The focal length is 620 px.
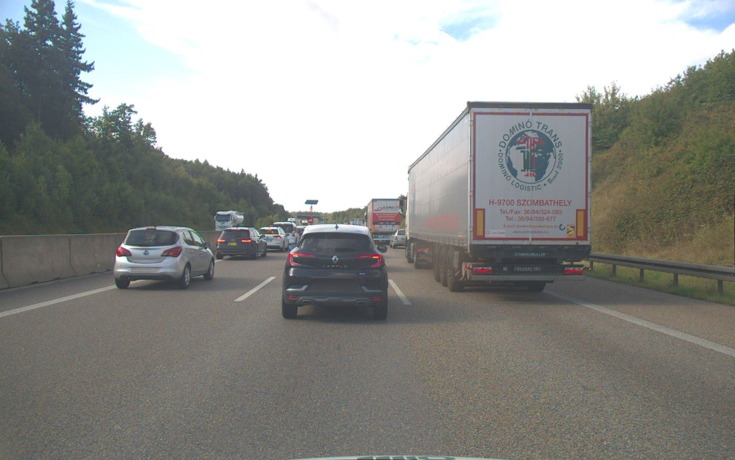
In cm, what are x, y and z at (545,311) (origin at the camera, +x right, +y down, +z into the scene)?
(327, 154, 1177)

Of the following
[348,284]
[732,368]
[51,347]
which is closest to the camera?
[732,368]

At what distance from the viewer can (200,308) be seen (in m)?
11.6

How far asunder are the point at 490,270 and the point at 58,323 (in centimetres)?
786

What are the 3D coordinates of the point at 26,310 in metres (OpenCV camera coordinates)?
(-6.23, 1.44, 11.12)

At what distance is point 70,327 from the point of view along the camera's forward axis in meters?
9.29

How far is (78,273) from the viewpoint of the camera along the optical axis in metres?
18.1

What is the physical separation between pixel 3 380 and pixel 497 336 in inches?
244

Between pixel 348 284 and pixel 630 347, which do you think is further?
pixel 348 284

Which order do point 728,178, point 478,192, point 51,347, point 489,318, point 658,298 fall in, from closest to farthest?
point 51,347 < point 489,318 < point 478,192 < point 658,298 < point 728,178

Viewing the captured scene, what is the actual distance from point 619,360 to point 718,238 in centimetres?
1661

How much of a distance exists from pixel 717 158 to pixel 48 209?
5945 centimetres

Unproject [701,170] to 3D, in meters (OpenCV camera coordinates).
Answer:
(13.92, -2.25, 26.21)

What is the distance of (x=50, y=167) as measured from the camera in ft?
236

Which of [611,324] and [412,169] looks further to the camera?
[412,169]

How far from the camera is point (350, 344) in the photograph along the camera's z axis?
324 inches

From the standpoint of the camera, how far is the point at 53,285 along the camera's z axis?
1558 centimetres

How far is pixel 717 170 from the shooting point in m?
25.4

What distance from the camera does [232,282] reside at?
17194mm

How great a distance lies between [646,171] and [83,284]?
32.5 m

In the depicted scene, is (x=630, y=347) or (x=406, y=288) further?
(x=406, y=288)

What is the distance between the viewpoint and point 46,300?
1245 centimetres

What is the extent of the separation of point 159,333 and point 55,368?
230 cm
